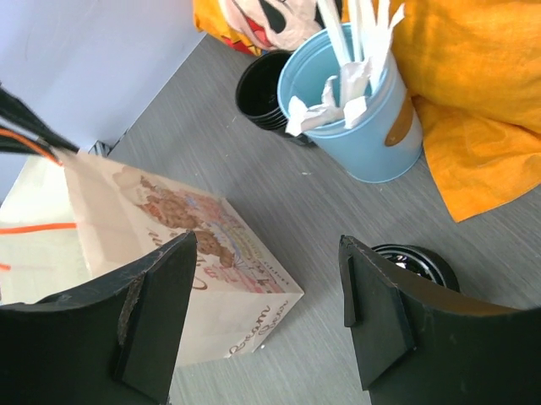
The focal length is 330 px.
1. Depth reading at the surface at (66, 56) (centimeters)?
67.0 cm
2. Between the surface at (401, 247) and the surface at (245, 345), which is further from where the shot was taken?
the surface at (245, 345)
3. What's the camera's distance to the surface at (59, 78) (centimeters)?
69.3 cm
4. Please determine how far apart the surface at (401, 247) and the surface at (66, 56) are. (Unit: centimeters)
73.7 cm
